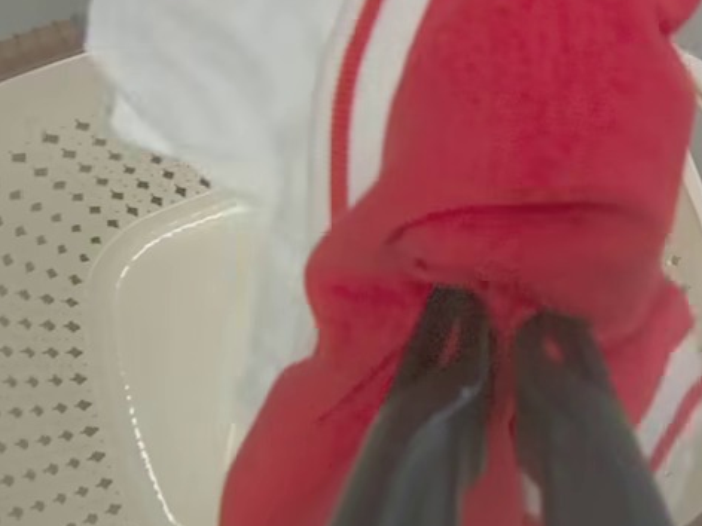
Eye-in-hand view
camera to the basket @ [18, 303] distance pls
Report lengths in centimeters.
32.1
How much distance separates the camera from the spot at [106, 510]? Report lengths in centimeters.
33.4
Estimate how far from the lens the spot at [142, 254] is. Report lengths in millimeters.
391
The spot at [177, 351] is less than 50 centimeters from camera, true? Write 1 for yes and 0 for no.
1
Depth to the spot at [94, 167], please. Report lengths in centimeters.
33.3
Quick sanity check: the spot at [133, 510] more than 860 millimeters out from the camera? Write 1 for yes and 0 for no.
0
